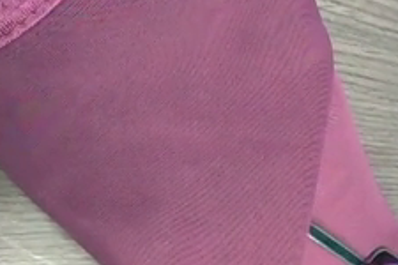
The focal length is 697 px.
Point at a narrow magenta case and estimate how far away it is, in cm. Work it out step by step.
Location: (168, 88)
Endpoints: (19, 186), (316, 4)
Size in the image = sqrt((316 - 19)^2 + (186 - 4)^2) = 348 px
Actual size: about 8.6 cm
Distance from the camera = focal length * actual size / size in the image = 697 * 8.6 / 348 = 17.2 cm
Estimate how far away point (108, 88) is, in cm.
15.4
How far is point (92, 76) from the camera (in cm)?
15.0
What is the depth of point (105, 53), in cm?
14.9
